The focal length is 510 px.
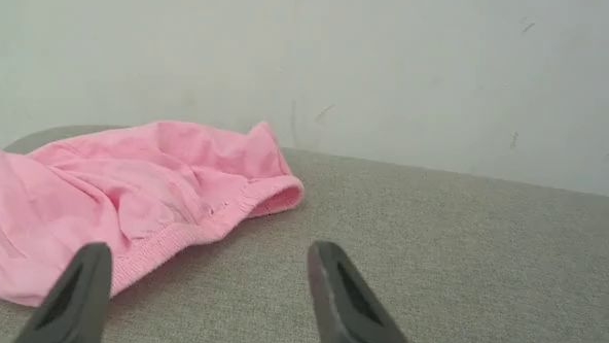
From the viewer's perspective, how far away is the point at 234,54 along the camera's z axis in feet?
2.077

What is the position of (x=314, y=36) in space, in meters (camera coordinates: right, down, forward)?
(0.009, -0.159, 0.613)

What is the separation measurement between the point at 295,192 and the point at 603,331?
0.205 metres

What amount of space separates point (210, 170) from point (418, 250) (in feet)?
0.522

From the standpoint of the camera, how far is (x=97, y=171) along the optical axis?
34.1 cm

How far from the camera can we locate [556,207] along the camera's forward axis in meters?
0.460

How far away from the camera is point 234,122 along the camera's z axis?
2.218 ft

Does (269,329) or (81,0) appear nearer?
(269,329)

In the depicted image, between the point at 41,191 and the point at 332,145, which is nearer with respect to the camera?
the point at 41,191

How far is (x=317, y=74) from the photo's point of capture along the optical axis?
0.634 m

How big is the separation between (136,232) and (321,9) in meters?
0.389

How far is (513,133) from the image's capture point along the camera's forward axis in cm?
64.1

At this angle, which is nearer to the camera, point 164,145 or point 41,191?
point 41,191

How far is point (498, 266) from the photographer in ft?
1.178

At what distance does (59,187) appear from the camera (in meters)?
0.328

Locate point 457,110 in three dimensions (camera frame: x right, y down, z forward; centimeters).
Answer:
(17.7, -7.1, 63.6)

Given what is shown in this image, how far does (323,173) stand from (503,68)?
27.3 centimetres

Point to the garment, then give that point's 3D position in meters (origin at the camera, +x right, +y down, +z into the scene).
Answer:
(97,203), at (-0.141, 0.022, 0.331)
